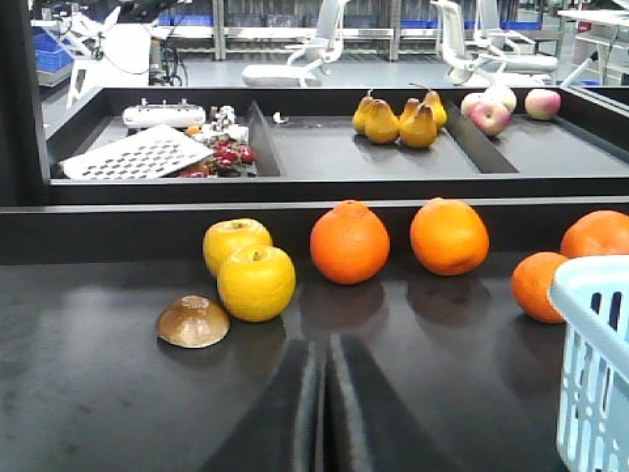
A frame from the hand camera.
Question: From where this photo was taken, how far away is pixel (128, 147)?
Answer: 45.2 in

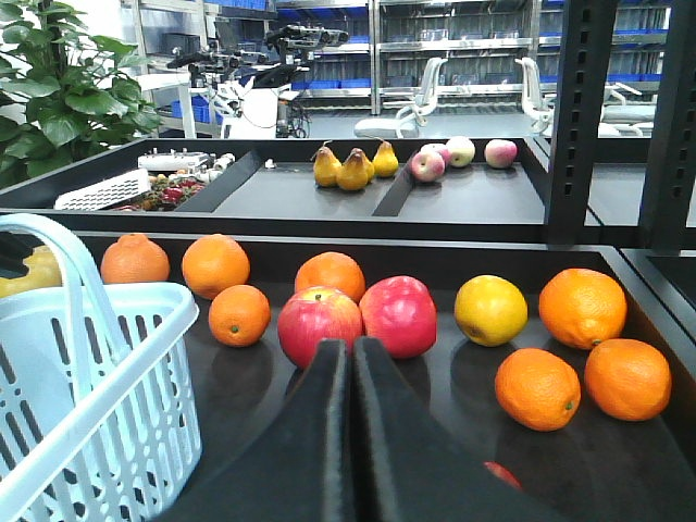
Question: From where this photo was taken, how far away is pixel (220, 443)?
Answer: 19.8 in

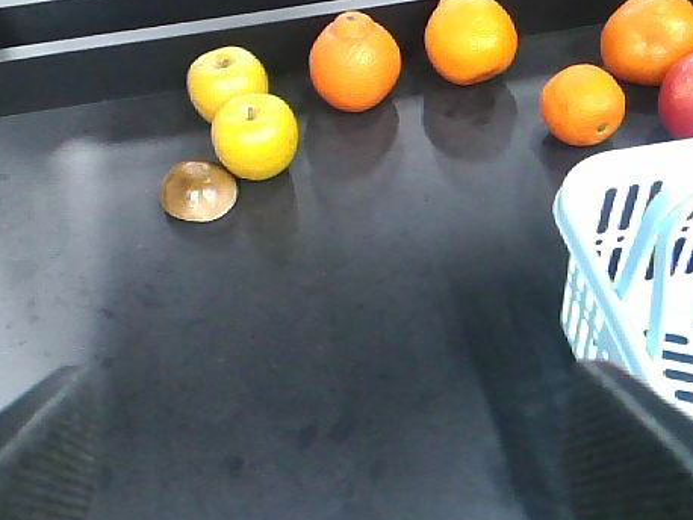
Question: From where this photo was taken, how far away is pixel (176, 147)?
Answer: 29.7 in

